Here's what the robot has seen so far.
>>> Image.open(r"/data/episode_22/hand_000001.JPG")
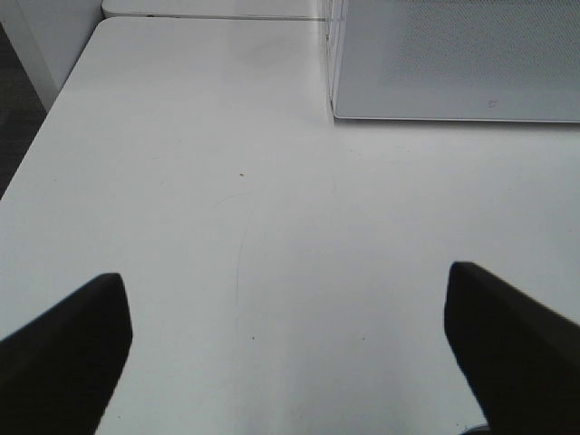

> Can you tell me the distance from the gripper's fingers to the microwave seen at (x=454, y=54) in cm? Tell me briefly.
Something like 41.9 cm.
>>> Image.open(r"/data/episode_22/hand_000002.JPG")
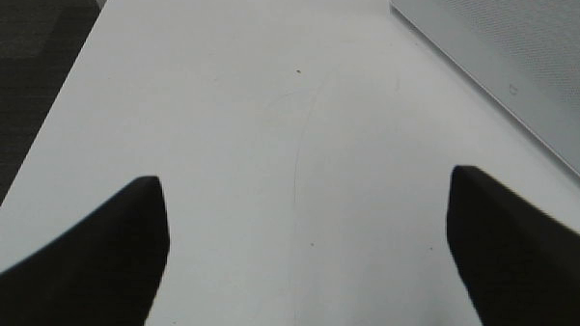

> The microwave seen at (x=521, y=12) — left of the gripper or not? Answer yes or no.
no
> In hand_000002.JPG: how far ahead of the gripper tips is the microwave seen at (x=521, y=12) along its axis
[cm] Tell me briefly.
About 26.8 cm, forward only.
